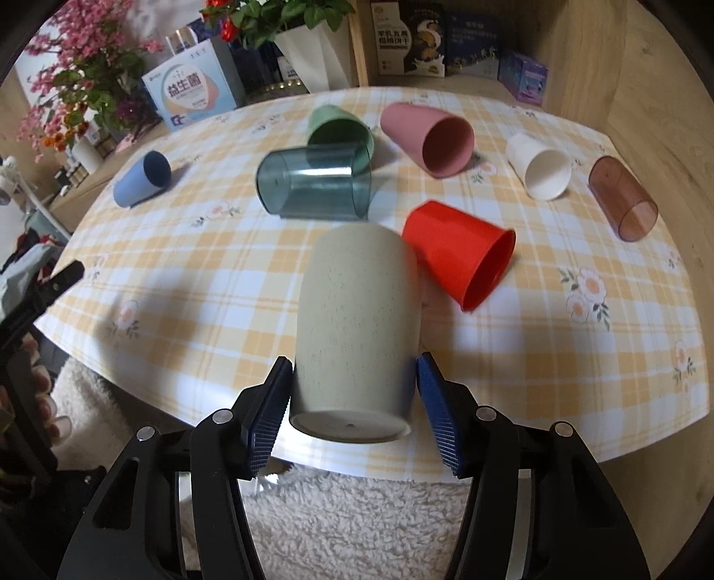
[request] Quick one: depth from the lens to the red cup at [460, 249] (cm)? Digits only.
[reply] 15.4
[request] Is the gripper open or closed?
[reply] The gripper is partly open, with its jaws on either side of a beige cup.
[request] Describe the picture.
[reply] A black two-jaw gripper is at a beige cup on a checked, floral tablecloth, with cups of several colours lying around it and boxes and flowers behind.
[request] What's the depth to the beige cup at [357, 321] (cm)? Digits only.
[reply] 10.8
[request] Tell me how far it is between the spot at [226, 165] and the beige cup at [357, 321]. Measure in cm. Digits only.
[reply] 36.5
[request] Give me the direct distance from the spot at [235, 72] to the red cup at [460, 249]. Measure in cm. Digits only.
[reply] 77.8
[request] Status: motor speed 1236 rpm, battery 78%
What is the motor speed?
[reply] 1236 rpm
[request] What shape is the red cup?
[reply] A tapered cylinder
